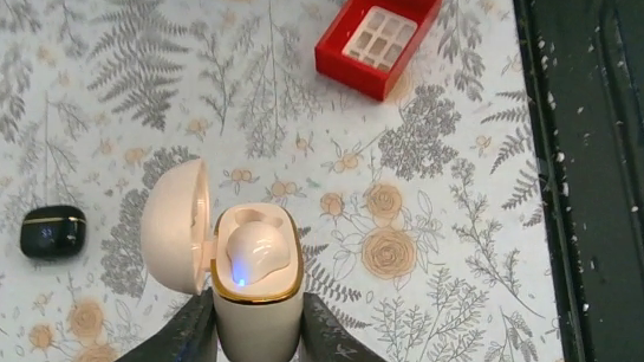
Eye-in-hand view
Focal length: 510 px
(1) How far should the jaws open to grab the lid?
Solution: 0.016 m.
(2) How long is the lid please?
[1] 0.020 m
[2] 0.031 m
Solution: [2] 0.031 m
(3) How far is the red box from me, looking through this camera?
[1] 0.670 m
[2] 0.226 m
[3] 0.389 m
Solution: [3] 0.389 m
